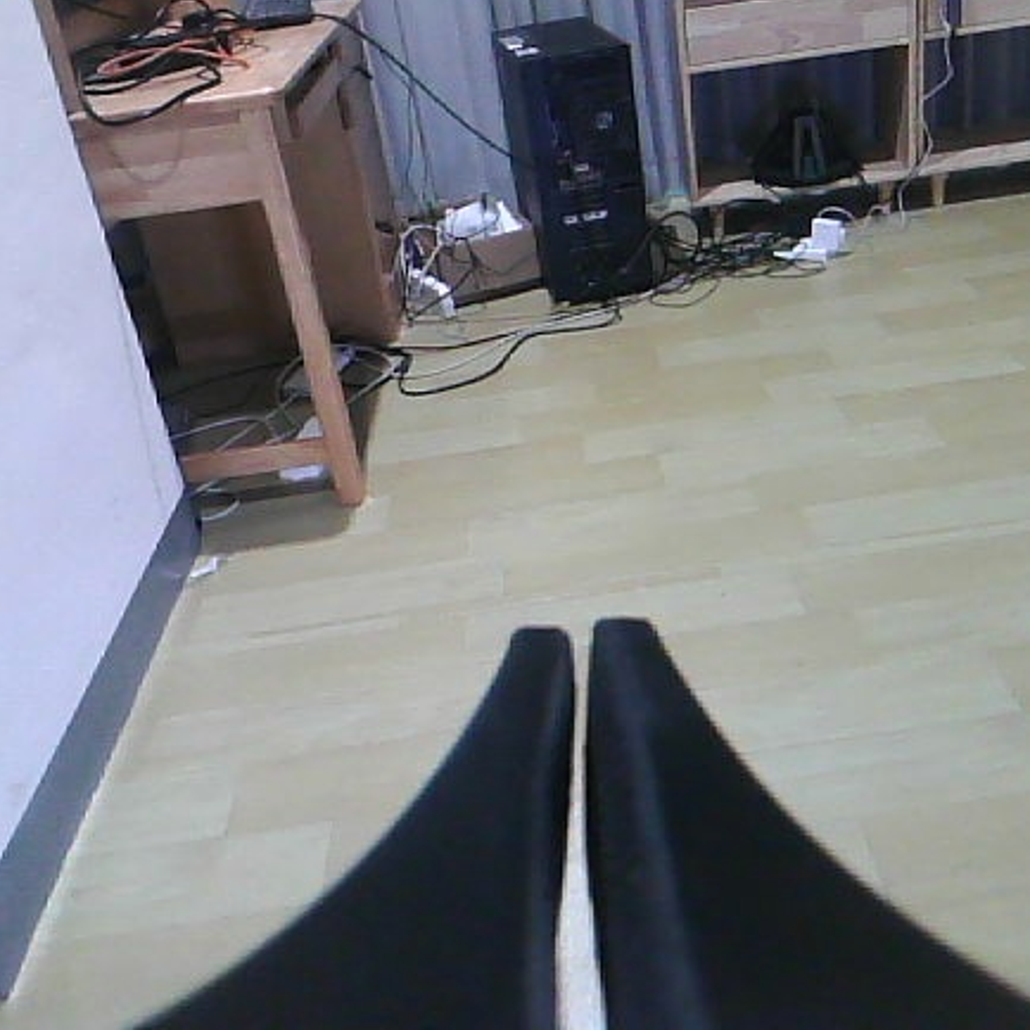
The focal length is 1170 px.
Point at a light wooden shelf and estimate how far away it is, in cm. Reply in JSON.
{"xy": [917, 8], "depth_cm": 288.6}
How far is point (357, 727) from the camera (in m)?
1.54
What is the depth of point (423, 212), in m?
3.18
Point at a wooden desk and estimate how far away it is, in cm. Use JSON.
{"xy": [207, 129], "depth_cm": 179.2}
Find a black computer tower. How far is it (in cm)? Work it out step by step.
Location: (573, 155)
Edge pixels: (558, 19), (593, 300)
Size in the image = sqrt((593 - 558)**2 + (300 - 19)**2) = 283 px
Actual size ~ 70.8 cm
Depth = focal length * actual size / size in the image = 1170 * 70.8 / 283 = 292.7 cm
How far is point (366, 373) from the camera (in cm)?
264.3
